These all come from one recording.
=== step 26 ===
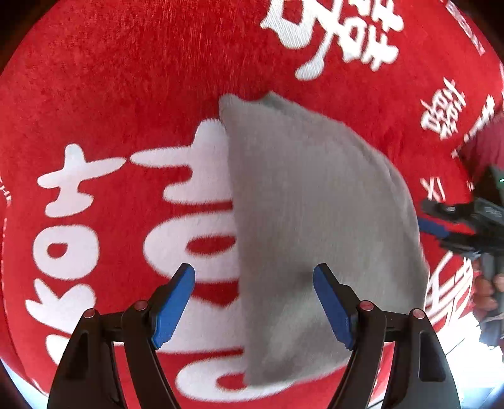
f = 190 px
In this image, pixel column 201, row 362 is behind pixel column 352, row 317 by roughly 6.8 cm.
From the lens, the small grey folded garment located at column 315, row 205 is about 14.3 cm away.
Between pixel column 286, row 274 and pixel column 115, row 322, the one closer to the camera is pixel column 115, row 322.
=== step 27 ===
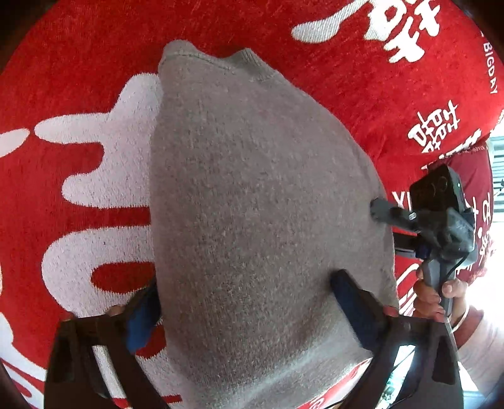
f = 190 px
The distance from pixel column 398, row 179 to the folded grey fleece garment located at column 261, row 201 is 36.9 cm.
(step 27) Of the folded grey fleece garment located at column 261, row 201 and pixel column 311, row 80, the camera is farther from pixel column 311, row 80.
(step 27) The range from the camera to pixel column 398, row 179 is 31.0 cm.
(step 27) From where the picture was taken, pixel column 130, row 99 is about 10.3 cm away.
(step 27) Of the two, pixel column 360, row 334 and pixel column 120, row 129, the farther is pixel column 120, row 129.
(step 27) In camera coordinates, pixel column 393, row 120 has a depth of 20.8 cm.
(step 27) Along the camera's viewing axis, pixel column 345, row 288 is 9.5 cm out.
